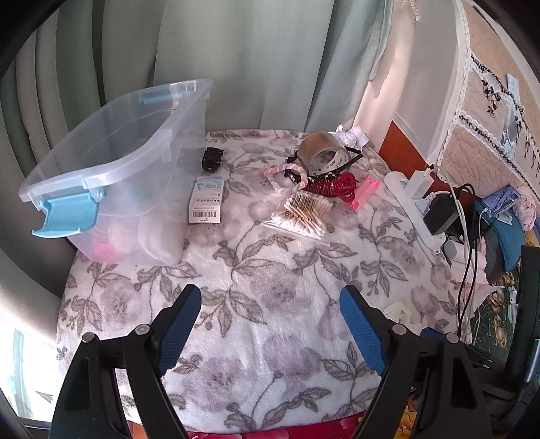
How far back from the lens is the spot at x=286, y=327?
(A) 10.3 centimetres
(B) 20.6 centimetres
(B) 20.6 centimetres
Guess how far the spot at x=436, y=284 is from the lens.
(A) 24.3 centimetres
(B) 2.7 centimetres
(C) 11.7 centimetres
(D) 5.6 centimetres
(A) 24.3 centimetres
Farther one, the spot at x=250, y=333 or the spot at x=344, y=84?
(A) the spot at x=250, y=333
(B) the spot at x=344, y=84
(B) the spot at x=344, y=84
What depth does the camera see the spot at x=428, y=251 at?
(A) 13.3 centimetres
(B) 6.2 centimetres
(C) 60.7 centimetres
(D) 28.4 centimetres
(D) 28.4 centimetres
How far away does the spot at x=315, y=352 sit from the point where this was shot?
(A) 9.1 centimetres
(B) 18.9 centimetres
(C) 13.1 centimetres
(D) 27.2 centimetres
(B) 18.9 centimetres
